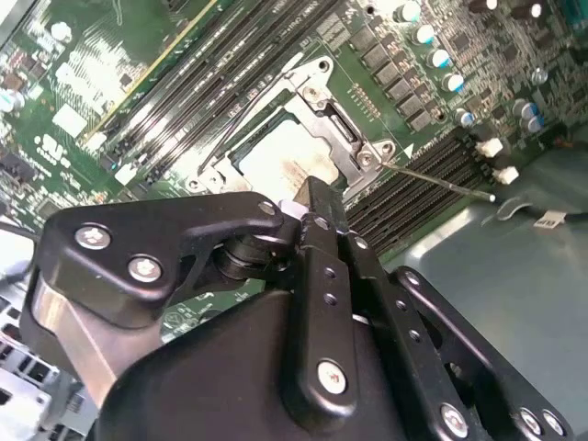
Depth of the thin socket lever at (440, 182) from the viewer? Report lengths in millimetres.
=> The depth is 209 millimetres.
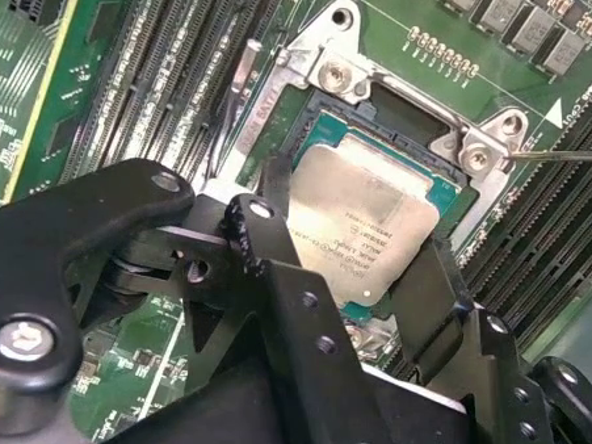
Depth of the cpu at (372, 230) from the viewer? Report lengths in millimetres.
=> The depth is 143 millimetres.
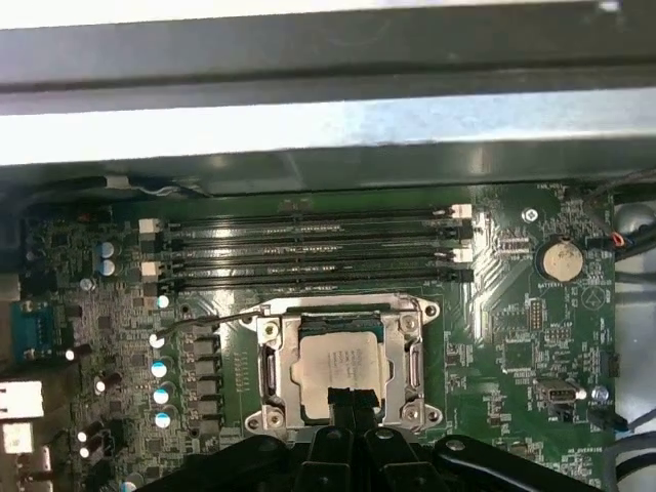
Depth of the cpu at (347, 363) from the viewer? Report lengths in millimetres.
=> The depth is 204 millimetres.
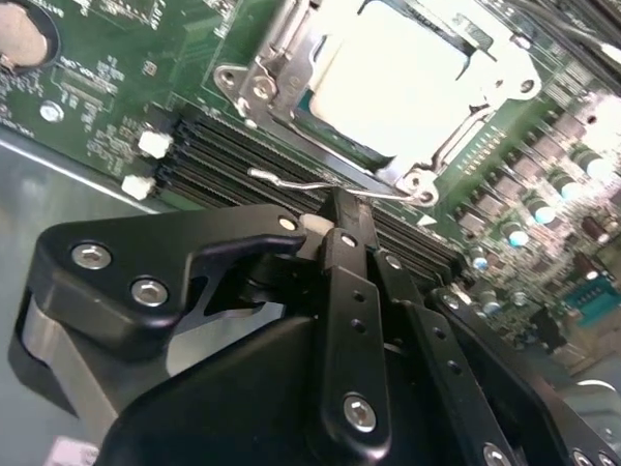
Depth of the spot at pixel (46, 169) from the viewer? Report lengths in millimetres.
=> The depth is 163 millimetres.
